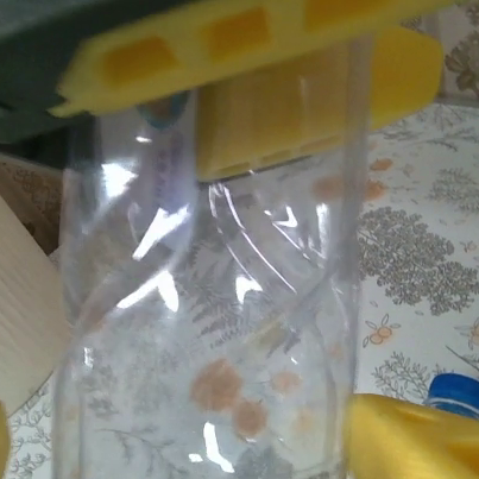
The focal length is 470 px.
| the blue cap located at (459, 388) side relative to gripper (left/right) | Right. |
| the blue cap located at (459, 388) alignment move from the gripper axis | Right: 15 cm and down: 10 cm. |
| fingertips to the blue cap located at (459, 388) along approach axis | 12 cm. |
